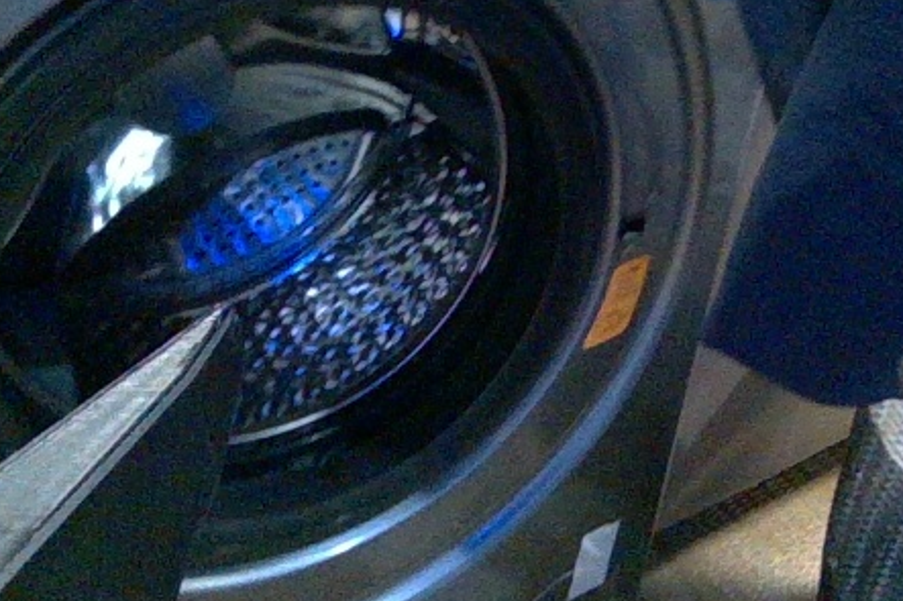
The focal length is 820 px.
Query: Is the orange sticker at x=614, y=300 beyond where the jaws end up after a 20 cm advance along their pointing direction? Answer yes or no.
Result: yes
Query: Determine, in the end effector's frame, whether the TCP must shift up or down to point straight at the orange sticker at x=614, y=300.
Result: down
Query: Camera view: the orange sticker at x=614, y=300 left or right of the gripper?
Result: right
